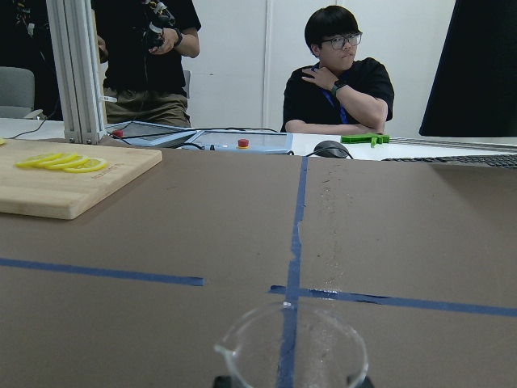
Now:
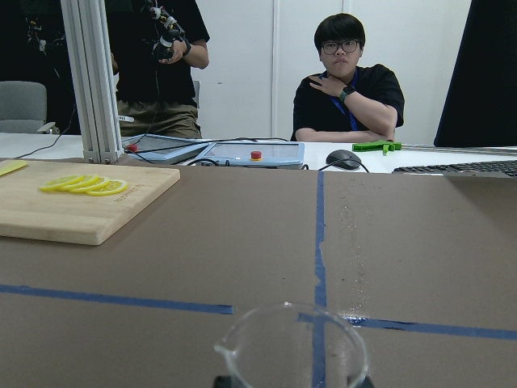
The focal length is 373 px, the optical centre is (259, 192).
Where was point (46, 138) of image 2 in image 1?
[31, 123]
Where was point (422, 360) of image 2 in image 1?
[391, 331]
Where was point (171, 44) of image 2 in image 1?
[161, 30]
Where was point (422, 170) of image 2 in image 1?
[409, 161]
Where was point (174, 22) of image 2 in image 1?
[164, 8]
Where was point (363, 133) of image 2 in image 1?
[354, 127]
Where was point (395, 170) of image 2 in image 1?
[381, 160]
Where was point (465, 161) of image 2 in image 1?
[451, 154]
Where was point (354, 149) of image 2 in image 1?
[342, 141]
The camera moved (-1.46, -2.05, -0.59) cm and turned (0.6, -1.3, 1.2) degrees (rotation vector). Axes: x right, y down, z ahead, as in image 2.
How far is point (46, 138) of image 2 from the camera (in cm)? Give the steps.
Match in image 1: (31, 123)
Lens distortion: small
Corrected for the turn = (31, 123) rotated by (-0.6, 1.3, -1.2) degrees = (42, 133)
Shift in y = 133 - 138 = -5 px, too small to triangulate
Depth ~ 140.6 cm
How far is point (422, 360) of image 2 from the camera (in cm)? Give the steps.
Match in image 1: (391, 331)
Lens distortion: small
Corrected for the turn = (391, 331) rotated by (-0.6, 1.3, -1.2) degrees = (404, 334)
Shift in y = 334 - 360 = -26 px
Pixels from centre = 334 - 192 = 142 px
Depth = (focal length * move down - pixels from centre * move ahead) / shift = (373 * (-2.05) - 142 * (-0.59)) / (-26) = (-764.65 - (-83.78)) / (-26) = -680.87 / (-26) = 26.2 cm
